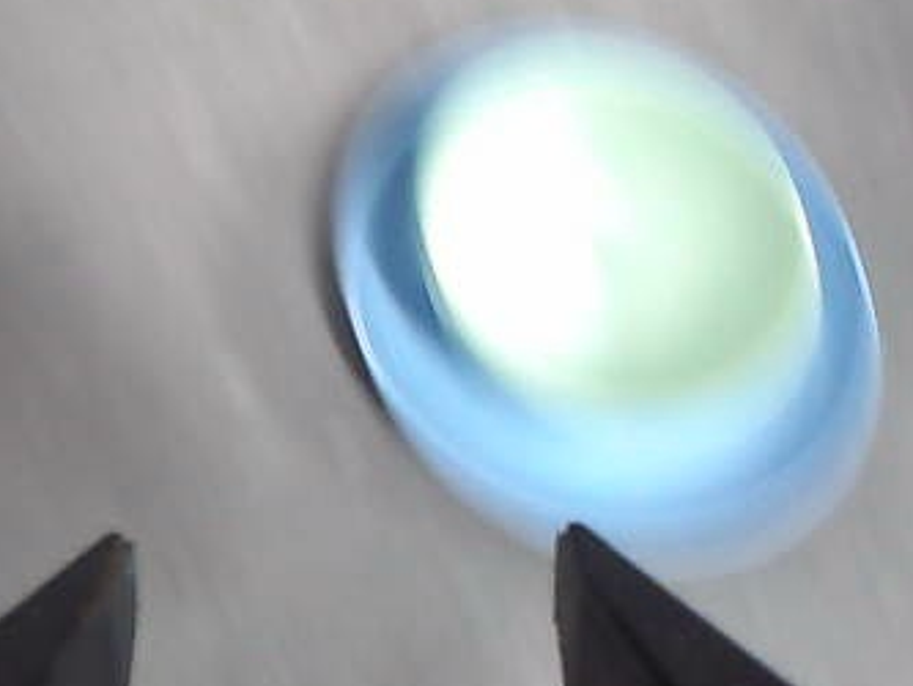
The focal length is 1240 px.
measured fingertip distance to the blue plate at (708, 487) ... 33.9 cm
